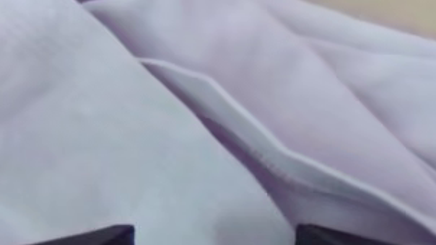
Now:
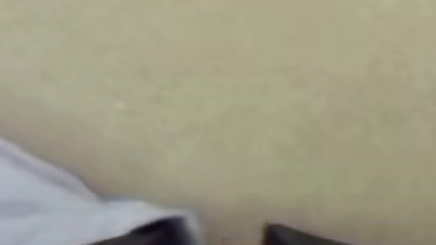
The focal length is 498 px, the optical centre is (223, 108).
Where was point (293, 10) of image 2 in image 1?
out of view
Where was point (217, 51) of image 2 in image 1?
out of view
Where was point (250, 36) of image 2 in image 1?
out of view
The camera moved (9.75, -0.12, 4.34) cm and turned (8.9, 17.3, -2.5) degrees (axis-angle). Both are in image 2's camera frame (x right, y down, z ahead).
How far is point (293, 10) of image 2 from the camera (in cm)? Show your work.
Match in image 1: out of view, so can't triangulate
Depth: about 15.6 cm
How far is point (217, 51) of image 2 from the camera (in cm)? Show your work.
Match in image 1: out of view, so can't triangulate
Depth: about 15.2 cm
